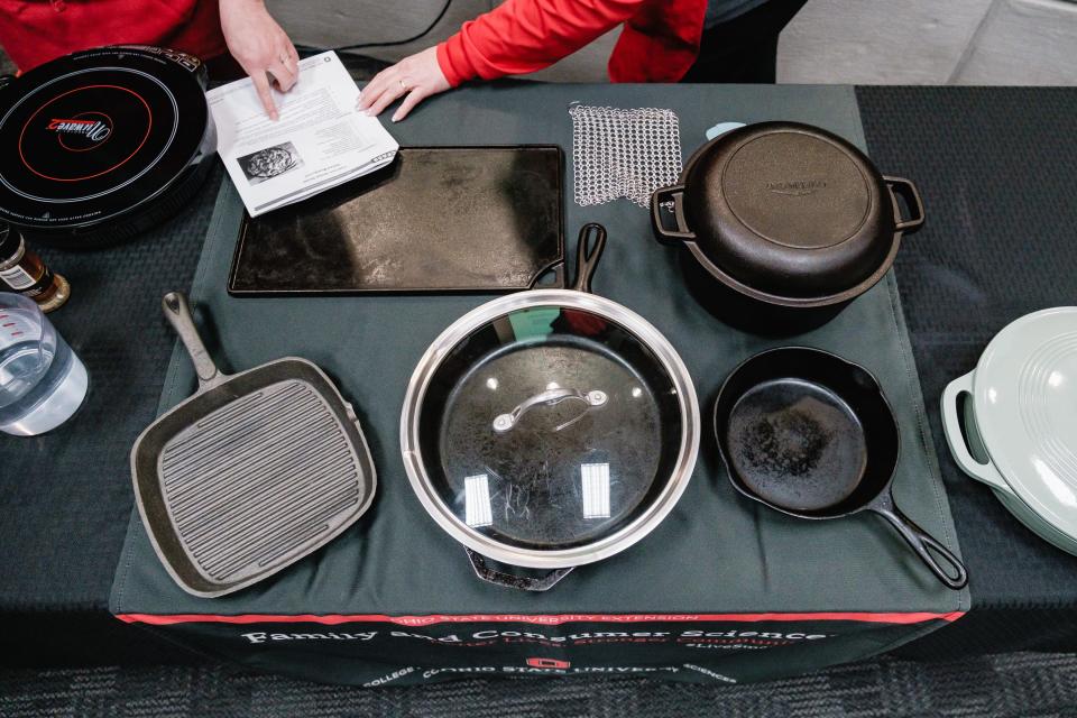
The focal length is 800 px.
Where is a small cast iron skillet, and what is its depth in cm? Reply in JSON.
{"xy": [818, 443], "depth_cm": 86.4}
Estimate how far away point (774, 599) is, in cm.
81.8
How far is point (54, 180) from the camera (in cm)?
95.8
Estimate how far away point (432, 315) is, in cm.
94.4
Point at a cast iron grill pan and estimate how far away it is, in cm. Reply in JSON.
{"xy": [248, 471], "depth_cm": 83.9}
